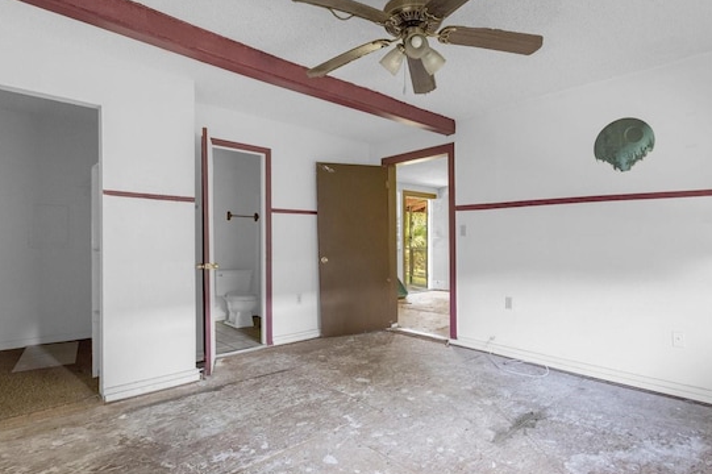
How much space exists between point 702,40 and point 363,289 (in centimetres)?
368

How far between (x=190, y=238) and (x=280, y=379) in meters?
1.36

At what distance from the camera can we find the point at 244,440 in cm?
224

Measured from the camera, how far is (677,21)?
90.5 inches

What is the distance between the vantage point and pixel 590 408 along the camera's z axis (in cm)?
257

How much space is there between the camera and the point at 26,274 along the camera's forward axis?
4.25m

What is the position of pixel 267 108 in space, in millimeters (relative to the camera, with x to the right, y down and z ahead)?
(-858, -1254, 3905)

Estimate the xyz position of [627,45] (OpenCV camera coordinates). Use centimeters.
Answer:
(182, -128, 258)

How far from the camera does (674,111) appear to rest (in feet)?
9.18

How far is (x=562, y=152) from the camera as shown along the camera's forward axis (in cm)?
340

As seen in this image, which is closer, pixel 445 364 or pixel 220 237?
pixel 445 364

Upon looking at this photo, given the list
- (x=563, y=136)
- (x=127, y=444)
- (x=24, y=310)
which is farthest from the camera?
(x=24, y=310)

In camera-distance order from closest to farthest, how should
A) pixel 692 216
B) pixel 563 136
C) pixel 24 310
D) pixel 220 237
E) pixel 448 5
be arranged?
pixel 448 5
pixel 692 216
pixel 563 136
pixel 24 310
pixel 220 237

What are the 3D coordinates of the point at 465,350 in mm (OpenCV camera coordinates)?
(1122, 1167, 3946)

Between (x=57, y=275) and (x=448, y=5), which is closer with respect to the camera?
(x=448, y=5)

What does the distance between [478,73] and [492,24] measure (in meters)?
0.69

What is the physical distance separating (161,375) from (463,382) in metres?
2.34

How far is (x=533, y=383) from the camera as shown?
3.04 m

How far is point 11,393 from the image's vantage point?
9.60 feet

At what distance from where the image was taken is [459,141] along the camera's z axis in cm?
419

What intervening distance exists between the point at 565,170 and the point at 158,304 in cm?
352

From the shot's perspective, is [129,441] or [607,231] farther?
[607,231]

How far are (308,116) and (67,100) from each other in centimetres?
205
